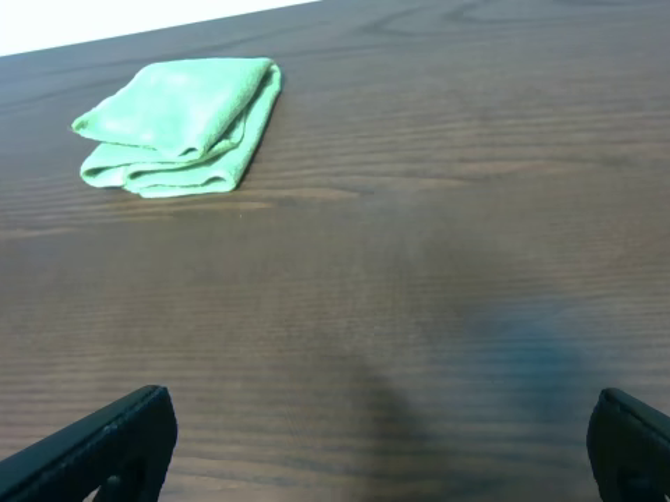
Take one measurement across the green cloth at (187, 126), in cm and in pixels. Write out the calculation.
Real span ≈ 14.7 cm
Edges: (83, 136), (267, 120)
Apparent span = √((267 − 83)² + (136 − 120)²) = 185 px
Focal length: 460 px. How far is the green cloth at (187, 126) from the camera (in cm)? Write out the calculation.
Depth = focal length × real span / apparent span = 460 × 14.7 / 185 = 36.6 cm
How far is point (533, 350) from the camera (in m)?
0.22
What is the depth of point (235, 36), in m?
0.51
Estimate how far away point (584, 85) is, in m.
0.35
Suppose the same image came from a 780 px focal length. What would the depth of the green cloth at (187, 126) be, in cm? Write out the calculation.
Depth = focal length × real span / apparent span = 780 × 14.7 / 185 = 62.0 cm
